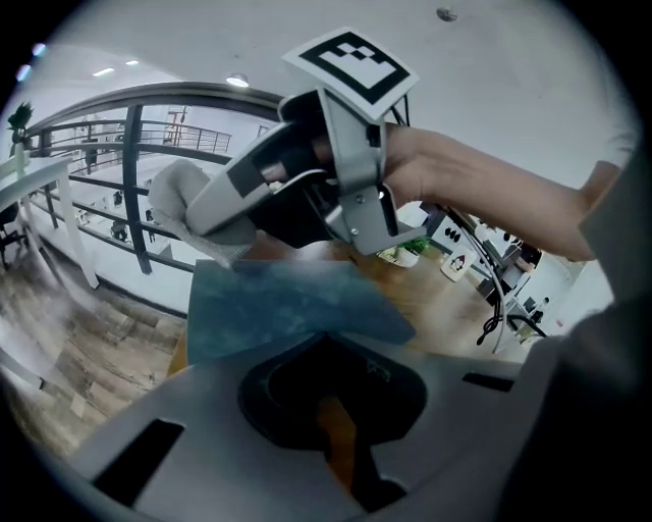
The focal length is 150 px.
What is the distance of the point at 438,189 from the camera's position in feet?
0.36

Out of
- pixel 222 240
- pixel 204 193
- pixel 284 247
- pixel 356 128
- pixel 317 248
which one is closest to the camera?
pixel 356 128

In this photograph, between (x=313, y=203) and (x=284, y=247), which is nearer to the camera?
(x=313, y=203)

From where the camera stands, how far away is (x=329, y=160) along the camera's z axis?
0.10m

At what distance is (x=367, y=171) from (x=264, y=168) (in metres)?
0.07

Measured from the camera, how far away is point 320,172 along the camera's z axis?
0.330ft

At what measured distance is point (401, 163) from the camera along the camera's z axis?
0.10m

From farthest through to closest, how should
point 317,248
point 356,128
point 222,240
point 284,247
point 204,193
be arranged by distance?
point 317,248 → point 284,247 → point 222,240 → point 204,193 → point 356,128

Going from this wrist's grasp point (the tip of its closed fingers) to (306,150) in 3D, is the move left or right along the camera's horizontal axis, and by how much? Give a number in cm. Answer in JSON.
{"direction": "left", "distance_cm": 2.2}

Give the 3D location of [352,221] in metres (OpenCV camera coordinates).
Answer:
(0.020, -0.028, 0.113)

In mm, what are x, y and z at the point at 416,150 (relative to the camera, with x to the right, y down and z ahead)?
(74, -88, 100)

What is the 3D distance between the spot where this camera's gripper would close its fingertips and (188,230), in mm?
153

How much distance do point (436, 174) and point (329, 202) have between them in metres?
0.10

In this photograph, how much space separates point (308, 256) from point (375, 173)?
6.44 inches

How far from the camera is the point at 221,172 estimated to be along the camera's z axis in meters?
0.09

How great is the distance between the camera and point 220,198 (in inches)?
3.92

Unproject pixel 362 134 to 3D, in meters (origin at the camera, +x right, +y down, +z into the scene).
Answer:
(0.022, -0.075, 0.077)

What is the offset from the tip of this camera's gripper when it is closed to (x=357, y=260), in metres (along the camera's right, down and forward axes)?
(0.052, -0.050, 0.179)

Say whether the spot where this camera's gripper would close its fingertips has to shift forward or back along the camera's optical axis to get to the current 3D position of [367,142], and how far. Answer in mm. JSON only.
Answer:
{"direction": "back", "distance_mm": 31}

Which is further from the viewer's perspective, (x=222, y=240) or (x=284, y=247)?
(x=284, y=247)

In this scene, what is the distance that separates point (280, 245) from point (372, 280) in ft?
0.52

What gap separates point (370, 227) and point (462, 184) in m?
0.10

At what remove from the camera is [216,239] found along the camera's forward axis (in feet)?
0.38

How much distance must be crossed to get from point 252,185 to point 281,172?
0.075ft

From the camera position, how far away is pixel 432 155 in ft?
0.33

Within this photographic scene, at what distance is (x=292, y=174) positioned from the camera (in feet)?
0.33
